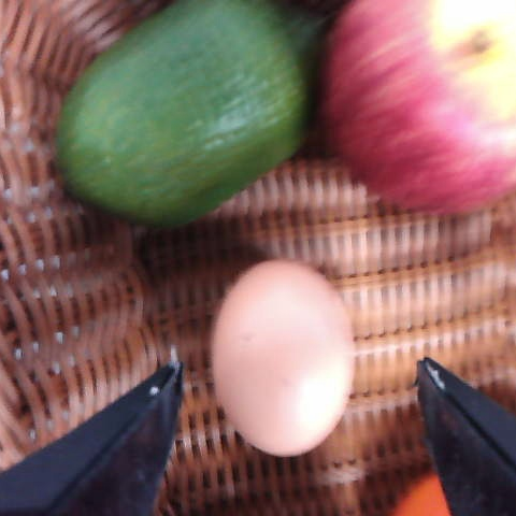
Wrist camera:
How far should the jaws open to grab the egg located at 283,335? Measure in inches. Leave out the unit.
1.7
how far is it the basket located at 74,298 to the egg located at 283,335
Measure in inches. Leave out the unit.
2.4
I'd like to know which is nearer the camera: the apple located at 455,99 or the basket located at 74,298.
apple
